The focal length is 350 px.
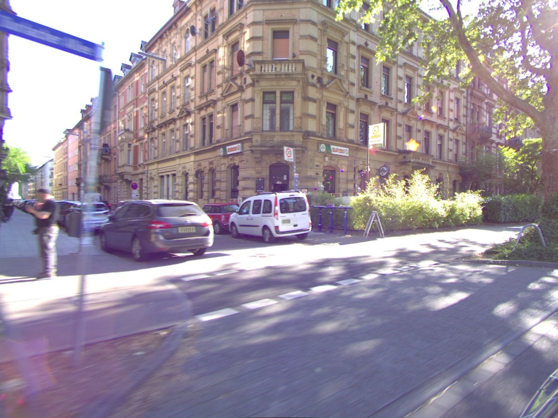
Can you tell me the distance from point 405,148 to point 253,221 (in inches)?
665

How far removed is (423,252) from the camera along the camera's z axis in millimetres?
9821

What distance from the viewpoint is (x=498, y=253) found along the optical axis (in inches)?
357

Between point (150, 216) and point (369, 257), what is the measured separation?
214 inches

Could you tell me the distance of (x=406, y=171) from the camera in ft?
88.0

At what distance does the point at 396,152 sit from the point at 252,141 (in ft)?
38.9

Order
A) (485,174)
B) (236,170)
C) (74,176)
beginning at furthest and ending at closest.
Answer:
(74,176) > (485,174) > (236,170)

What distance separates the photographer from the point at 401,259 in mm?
8595

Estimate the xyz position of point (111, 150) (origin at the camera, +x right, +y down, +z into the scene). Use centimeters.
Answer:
(-2263, -763, 4677)

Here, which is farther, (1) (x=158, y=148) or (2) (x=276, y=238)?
(1) (x=158, y=148)

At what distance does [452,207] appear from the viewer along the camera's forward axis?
63.1ft

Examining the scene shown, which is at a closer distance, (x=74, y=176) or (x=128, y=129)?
(x=128, y=129)

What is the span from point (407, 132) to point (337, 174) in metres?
9.00

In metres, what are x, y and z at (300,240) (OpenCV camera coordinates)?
(0.82, 1.14, 13.06)

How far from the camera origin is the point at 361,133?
25.3m

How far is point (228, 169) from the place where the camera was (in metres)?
22.7

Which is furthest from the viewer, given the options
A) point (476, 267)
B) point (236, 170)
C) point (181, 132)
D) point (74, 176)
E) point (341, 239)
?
point (74, 176)

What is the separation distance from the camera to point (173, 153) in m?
29.1

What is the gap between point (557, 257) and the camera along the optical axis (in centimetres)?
862

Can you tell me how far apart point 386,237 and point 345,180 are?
29.7 ft

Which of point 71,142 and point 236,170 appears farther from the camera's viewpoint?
point 71,142

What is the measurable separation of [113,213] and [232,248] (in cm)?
349

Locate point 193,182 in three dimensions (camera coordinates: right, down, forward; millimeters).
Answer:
(-6603, -1970, 26685)
